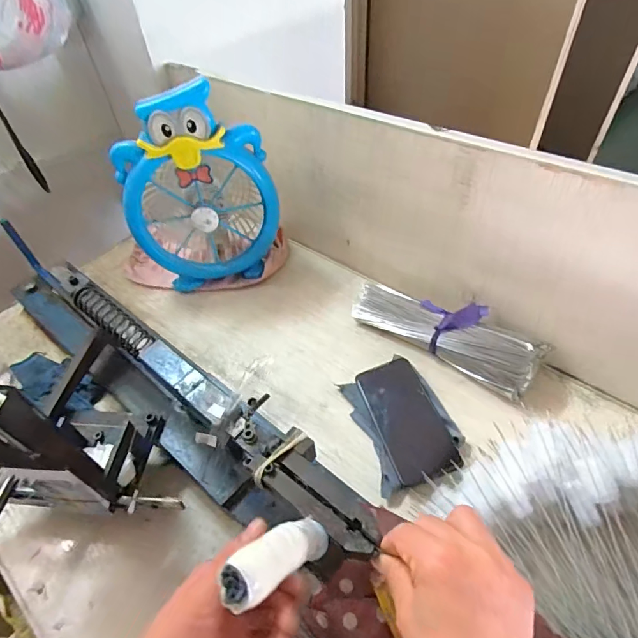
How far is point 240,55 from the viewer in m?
0.858

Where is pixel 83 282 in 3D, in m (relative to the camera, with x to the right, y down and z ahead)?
(-0.290, -0.045, 0.523)

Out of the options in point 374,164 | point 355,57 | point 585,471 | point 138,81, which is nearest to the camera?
point 585,471

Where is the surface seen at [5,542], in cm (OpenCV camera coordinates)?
(-35.7, 25.4, 48.2)

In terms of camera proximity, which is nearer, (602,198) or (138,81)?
(602,198)

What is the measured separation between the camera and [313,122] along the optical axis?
0.618 meters

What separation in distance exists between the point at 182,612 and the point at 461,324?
44.8 cm

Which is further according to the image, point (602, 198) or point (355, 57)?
point (355, 57)

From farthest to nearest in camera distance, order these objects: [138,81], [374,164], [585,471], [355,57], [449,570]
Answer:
[355,57] → [138,81] → [374,164] → [585,471] → [449,570]

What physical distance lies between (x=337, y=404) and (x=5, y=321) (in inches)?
23.14

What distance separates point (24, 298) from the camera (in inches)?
27.76

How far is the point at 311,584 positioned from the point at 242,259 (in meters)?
0.506

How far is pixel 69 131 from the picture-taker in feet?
3.027

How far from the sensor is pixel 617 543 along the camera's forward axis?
399 mm

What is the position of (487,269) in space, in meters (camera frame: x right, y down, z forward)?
(0.223, -0.065, 0.561)

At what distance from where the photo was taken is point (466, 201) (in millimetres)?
523

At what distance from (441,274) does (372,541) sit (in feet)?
1.350

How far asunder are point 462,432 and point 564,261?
0.234m

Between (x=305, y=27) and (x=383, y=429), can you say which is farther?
(x=305, y=27)

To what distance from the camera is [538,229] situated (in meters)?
0.484

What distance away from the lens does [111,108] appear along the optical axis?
99.7 cm

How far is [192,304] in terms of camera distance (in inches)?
28.95

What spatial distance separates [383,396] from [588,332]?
0.258 metres
